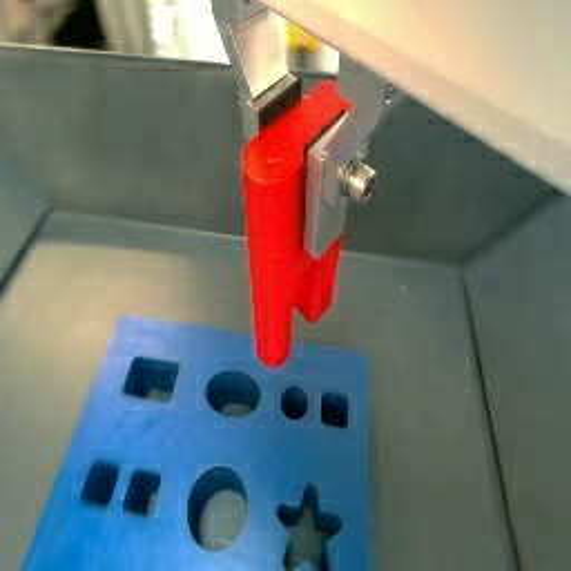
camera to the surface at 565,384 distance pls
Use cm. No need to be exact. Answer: around 29cm
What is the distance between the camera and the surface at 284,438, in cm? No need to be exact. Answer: around 27cm
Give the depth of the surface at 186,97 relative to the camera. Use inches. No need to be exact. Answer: around 14in
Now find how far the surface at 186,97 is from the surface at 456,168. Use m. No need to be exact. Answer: around 0.29m
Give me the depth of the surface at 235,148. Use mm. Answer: around 390mm
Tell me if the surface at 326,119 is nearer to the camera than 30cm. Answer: yes
